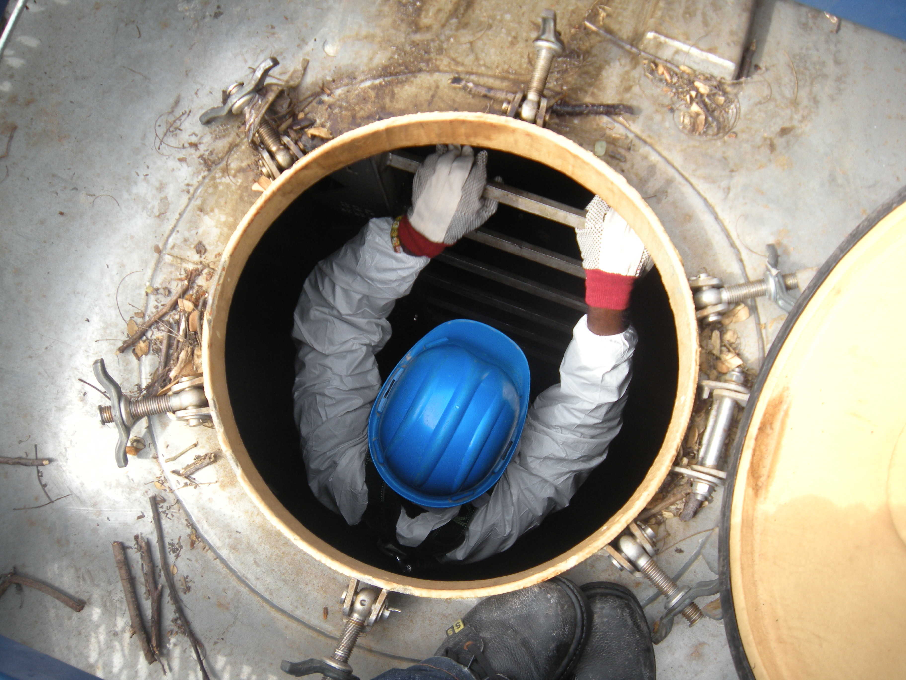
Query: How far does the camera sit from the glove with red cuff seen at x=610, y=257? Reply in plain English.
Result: The scene depth at the glove with red cuff seen at x=610, y=257 is 87.8 centimetres.
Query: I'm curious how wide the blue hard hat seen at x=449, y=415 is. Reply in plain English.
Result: The blue hard hat seen at x=449, y=415 is roughly 20.8 centimetres across.
